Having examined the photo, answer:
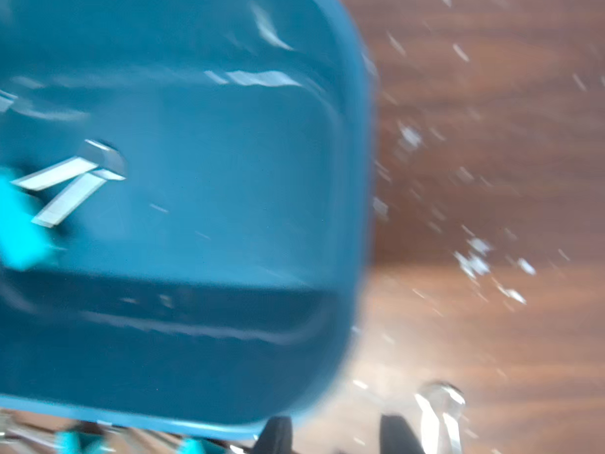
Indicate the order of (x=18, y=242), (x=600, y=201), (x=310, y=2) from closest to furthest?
(x=310, y=2)
(x=600, y=201)
(x=18, y=242)

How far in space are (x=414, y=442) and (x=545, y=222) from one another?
0.465 feet

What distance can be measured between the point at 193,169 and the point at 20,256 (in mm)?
114

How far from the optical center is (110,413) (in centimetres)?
14.2

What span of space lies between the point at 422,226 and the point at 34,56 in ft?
0.740

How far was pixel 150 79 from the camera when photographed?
195mm

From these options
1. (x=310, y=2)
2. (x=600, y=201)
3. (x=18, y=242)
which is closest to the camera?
(x=310, y=2)

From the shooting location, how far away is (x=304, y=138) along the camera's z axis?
185mm

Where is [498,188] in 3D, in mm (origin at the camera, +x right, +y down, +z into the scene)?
(102, -18, 170)

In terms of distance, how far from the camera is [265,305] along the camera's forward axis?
7.44 inches

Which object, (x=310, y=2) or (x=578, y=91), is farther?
(x=578, y=91)

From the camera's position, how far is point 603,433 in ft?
0.530

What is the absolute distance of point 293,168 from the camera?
0.186m

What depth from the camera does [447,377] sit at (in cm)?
17.5

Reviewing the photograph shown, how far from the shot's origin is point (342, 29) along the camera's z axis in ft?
0.394

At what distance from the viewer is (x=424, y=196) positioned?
17.6 cm

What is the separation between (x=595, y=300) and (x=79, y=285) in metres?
0.291

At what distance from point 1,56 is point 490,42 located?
25.5 cm

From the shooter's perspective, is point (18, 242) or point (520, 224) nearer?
point (520, 224)

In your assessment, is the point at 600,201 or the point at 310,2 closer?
the point at 310,2

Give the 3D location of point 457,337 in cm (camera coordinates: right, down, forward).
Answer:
(8.4, 5.6, 17.4)

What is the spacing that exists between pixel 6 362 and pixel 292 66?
205mm

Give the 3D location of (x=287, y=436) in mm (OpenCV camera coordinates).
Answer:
(-4, 51, 83)
